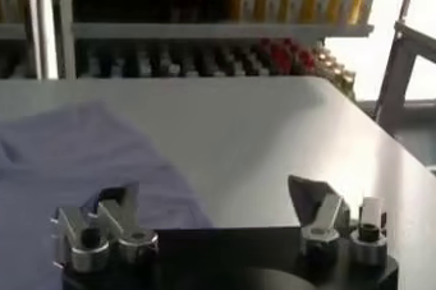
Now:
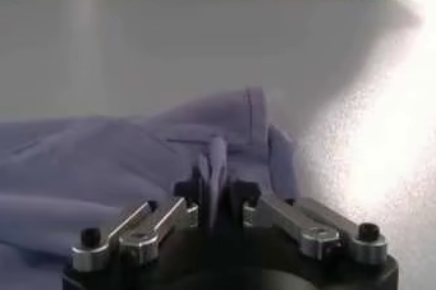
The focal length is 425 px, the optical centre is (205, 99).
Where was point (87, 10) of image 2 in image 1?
[51, 104]
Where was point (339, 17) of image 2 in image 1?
[260, 100]
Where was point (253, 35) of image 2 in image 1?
[188, 121]
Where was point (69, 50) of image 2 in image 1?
[38, 145]
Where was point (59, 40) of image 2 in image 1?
[29, 135]
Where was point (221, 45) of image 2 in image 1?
[162, 133]
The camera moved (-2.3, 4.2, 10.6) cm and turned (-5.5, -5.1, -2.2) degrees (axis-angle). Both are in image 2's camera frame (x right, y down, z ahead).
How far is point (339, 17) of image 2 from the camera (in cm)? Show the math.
In image 1: (260, 100)
Lens distortion: small
With the camera's turn undone = (260, 100) rotated by (5.5, 5.1, 2.2) degrees = (300, 62)
Disparity in y = 62 - 17 = 45 px
Pixels from centre = 62 - 99 = -37 px
Depth = (focal length · move down - pixels from centre · move ahead) / disparity = (425 · 4.2 - (-37) · 10.6) / 45 = (1785 - (-392.2)) / 45 = 2177.2 / 45 = 48.4 cm
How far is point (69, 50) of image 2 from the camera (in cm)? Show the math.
In image 1: (38, 145)
Lens distortion: small
With the camera's turn undone = (38, 145) rotated by (5.5, 5.1, 2.2) degrees = (80, 98)
Disparity in y = 98 - 50 = 48 px
Pixels from centre = 98 - 99 = -1 px
Depth = (focal length · move down - pixels from centre · move ahead) / disparity = (425 · 4.2 - (-1) · 10.6) / 48 = (1785 - (-10.6)) / 48 = 1795.6 / 48 = 37.4 cm
